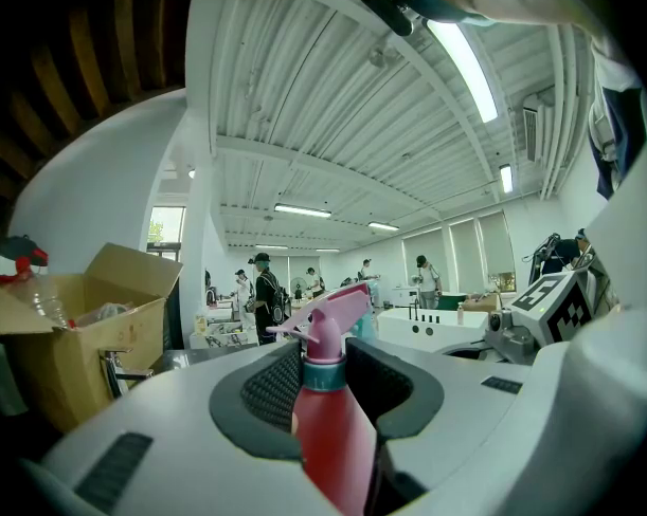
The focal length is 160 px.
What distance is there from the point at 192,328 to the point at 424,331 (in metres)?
2.608

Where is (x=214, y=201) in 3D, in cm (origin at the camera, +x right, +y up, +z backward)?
(-183.4, 97.1, -231.4)

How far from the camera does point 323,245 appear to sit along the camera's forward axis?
4.452m

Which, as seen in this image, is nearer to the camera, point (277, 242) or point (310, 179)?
point (310, 179)

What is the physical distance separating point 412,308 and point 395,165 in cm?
213.2

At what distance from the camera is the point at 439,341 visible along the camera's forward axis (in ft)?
4.834

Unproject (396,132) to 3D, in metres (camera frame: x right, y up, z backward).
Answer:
(0.877, 1.511, -1.550)

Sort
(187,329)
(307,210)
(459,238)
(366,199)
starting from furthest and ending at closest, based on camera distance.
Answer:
(459,238)
(366,199)
(307,210)
(187,329)

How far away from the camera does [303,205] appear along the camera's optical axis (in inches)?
130.44

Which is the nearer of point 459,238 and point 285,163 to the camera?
point 285,163

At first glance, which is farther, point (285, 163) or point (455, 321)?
point (285, 163)

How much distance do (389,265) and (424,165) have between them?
9.596 feet

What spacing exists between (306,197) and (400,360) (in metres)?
3.208

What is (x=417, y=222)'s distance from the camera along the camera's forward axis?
14.015 ft

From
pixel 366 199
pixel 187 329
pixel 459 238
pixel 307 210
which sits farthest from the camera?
pixel 459 238

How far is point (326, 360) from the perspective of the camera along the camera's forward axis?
8.4 centimetres

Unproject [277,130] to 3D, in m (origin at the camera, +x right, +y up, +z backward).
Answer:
(-0.498, 1.427, -1.478)

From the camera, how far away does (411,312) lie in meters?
1.921

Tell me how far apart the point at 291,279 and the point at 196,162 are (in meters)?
3.356

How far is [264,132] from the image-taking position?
1471 mm

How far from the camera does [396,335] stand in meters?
2.042

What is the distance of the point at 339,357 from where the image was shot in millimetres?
87

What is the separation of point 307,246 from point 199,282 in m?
3.117
